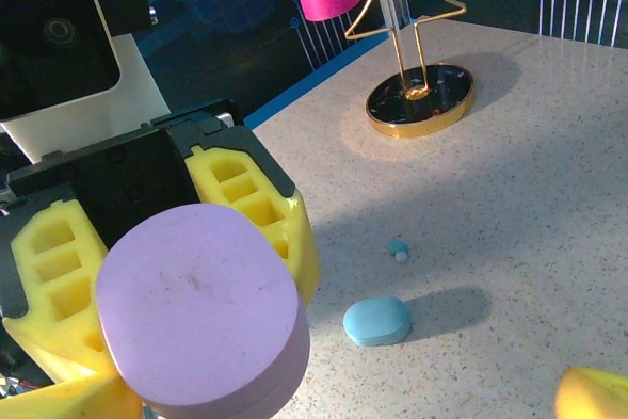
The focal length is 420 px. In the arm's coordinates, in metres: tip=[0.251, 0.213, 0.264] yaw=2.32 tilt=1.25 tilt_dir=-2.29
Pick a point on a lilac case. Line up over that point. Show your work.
Lilac case: pixel (202, 307)
Going straight down, the gripper lands: below the picture
Gap right in the picture ~ -0.024 m
Gap up in the picture ~ 0.012 m
Picture right, in the arm's axes = (cos(yaw), sin(yaw)) = (cos(2.32), sin(2.32)) = (-0.681, 0.732)
Picture up, in the arm's axes = (-sin(yaw), cos(yaw)) = (-0.732, -0.681)
Move = gap right * picture right + gap up * picture up = -0.024 * (-0.681, 0.732) + 0.012 * (-0.732, -0.681) = (0.008, -0.026) m
Goal = tip + move = (0.251, 0.213) + (0.008, -0.026) = (0.259, 0.187) m
Distance to move = sqrt(0.008**2 + (-0.026)**2) = 0.027 m
Lined up already (within 0.02 m)? 0.027 >= 0.02, so no
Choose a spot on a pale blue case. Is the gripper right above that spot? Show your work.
Pale blue case: pixel (376, 321)
Going straight down, the gripper lands: below the picture
Gap right in the picture ~ -0.039 m
Gap up in the picture ~ 0.163 m
Picture right, in the arm's axes = (cos(yaw), sin(yaw)) = (cos(2.32), sin(2.32)) = (-0.681, 0.732)
Picture up, in the arm's axes = (-sin(yaw), cos(yaw)) = (-0.732, -0.681)
Move = gap right * picture right + gap up * picture up = -0.039 * (-0.681, 0.732) + 0.163 * (-0.732, -0.681) = (-0.093, -0.140) m
Goal = tip + move = (0.251, 0.213) + (-0.093, -0.140) = (0.158, 0.073) m
Distance to move = sqrt((-0.093)**2 + (-0.140)**2) = 0.168 m
Lined up (within 0.02 m)? 0.168 >= 0.02, so no
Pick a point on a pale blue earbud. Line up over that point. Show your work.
Pale blue earbud: pixel (398, 248)
Going straight down, the gripper lands: below the picture
Gap right in the picture ~ -0.014 m
Gap up in the picture ~ 0.254 m
Picture right, in the arm's axes = (cos(yaw), sin(yaw)) = (cos(2.32), sin(2.32)) = (-0.681, 0.732)
Picture up, in the arm's axes = (-sin(yaw), cos(yaw)) = (-0.732, -0.681)
Move = gap right * picture right + gap up * picture up = -0.014 * (-0.681, 0.732) + 0.254 * (-0.732, -0.681) = (-0.176, -0.183) m
Goal = tip + move = (0.251, 0.213) + (-0.176, -0.183) = (0.075, 0.030) m
Distance to move = sqrt((-0.176)**2 + (-0.183)**2) = 0.254 m
Lined up already (within 0.02 m)? 0.254 >= 0.02, so no
